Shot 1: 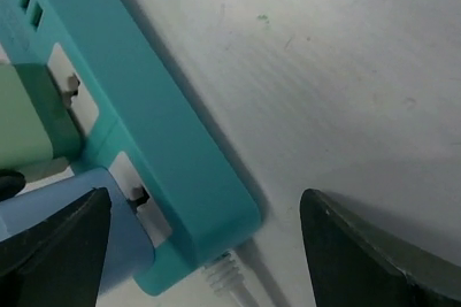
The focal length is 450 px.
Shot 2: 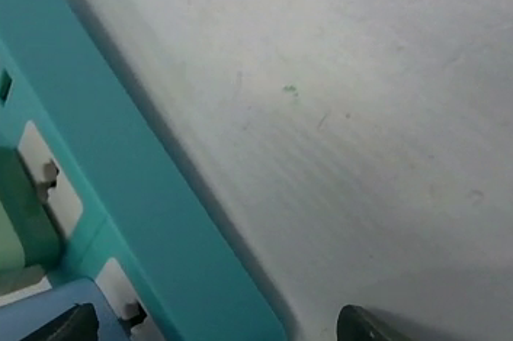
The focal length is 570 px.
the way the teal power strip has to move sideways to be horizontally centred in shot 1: right.
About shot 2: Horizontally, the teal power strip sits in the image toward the left.
